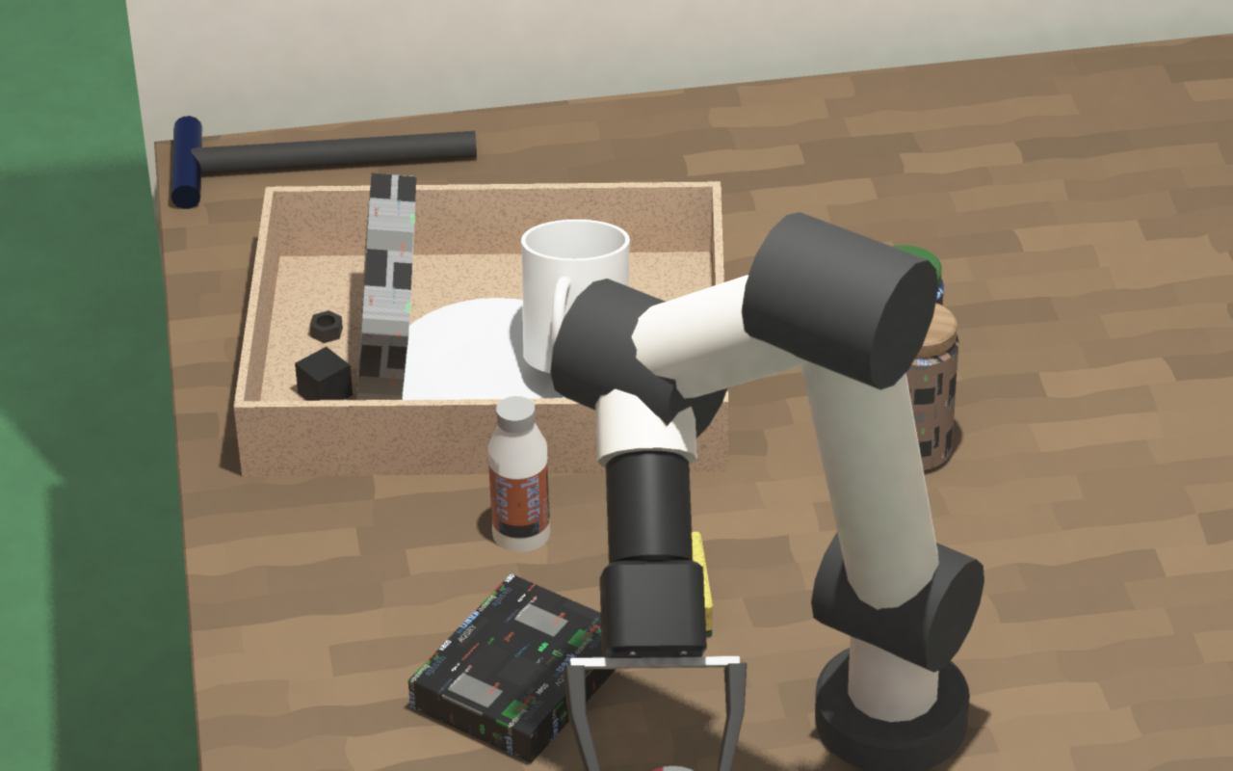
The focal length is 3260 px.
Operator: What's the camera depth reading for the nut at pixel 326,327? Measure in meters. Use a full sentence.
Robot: From the look of it, the nut at pixel 326,327 is 2.81 m from the camera.
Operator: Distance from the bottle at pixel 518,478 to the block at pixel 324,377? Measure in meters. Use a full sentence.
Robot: The block at pixel 324,377 and the bottle at pixel 518,478 are 0.25 m apart.
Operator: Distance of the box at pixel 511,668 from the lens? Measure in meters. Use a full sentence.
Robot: From where the picture was taken, the box at pixel 511,668 is about 2.47 m away.
